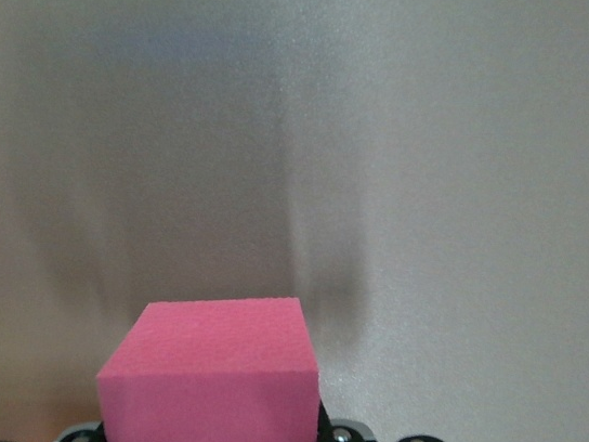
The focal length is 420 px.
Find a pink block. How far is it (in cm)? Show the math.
Location: (210, 397)
Endpoints: (100, 404), (318, 397)
Size in pixels = sqrt((318 - 100)**2 + (404 - 397)**2) = 218 px
Real size ~ 5.5 cm
Depth = focal length * real size / size in pixels = 420 * 5.5 / 218 = 10.6 cm
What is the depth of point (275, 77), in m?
0.17
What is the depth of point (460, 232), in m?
0.17
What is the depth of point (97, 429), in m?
0.12
